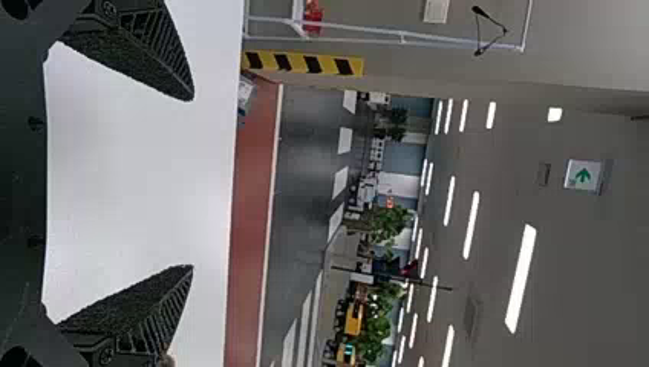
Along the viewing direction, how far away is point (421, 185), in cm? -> 1137.4 centimeters
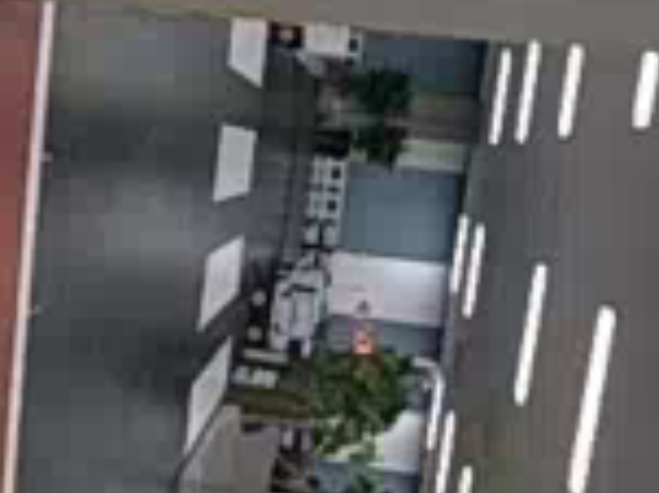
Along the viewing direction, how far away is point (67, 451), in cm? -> 374.9 centimeters
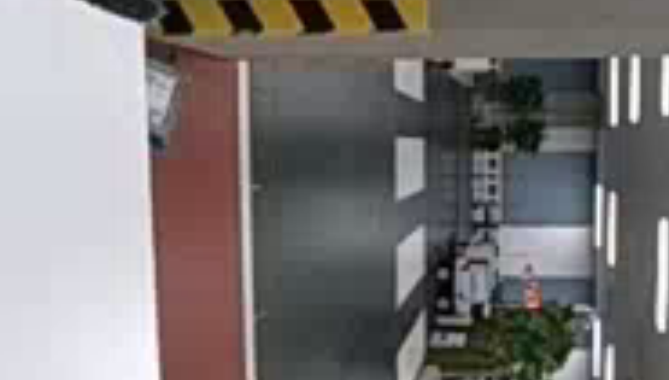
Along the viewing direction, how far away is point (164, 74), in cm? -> 207.3 centimeters
